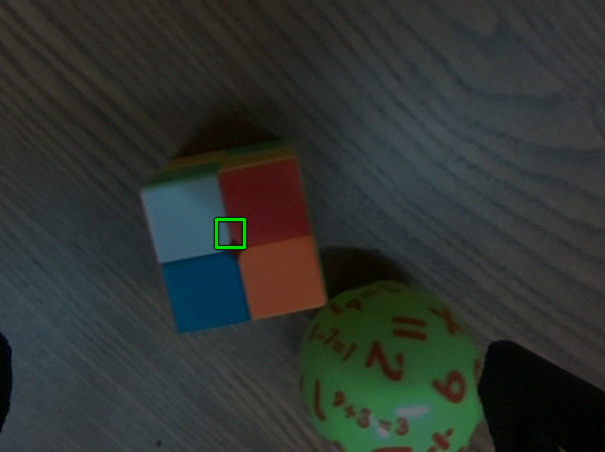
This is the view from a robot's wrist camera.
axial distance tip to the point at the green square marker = 5.6 centimetres
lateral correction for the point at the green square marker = 0.6 centimetres to the left
